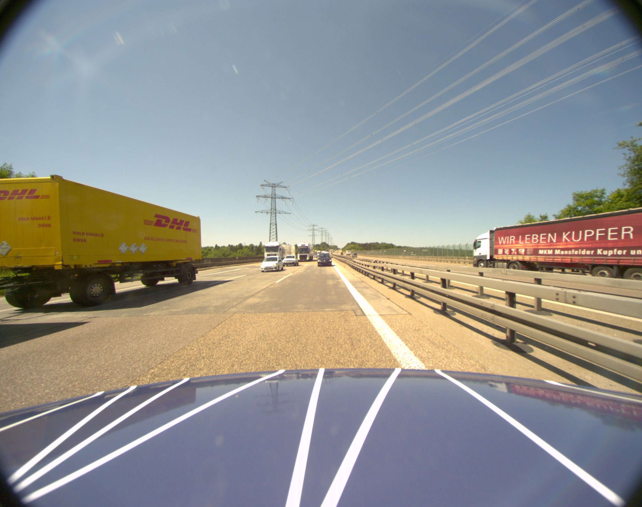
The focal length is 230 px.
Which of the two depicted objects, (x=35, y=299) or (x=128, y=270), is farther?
(x=128, y=270)

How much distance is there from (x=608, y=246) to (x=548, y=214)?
2851 centimetres

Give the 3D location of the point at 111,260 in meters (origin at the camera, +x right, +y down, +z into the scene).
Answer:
(-7.57, 0.17, 8.09)

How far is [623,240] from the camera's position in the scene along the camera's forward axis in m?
11.6

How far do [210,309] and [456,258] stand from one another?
4522 centimetres

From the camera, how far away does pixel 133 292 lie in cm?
1130

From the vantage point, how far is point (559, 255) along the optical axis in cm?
1484

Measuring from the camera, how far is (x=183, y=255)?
12.2 meters

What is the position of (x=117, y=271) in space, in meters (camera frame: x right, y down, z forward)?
(-8.14, 0.60, 8.96)

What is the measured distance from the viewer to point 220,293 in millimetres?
10206

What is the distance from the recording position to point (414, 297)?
24.6 ft

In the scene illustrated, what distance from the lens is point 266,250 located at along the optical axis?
3639cm

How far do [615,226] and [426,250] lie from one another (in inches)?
1735

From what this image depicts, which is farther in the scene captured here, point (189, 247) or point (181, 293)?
point (189, 247)

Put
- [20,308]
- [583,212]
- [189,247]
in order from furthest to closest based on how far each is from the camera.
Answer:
[583,212], [189,247], [20,308]

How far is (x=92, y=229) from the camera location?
7.48 meters

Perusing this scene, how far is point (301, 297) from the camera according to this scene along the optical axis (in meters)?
8.74

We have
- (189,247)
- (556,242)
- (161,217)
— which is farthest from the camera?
(556,242)

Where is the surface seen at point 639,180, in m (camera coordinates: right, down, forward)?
(27.34, -6.51, 19.44)

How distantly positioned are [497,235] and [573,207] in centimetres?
1255

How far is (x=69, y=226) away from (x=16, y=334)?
10.4 ft

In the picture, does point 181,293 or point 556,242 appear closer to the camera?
point 181,293

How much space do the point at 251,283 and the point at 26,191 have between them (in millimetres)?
8952
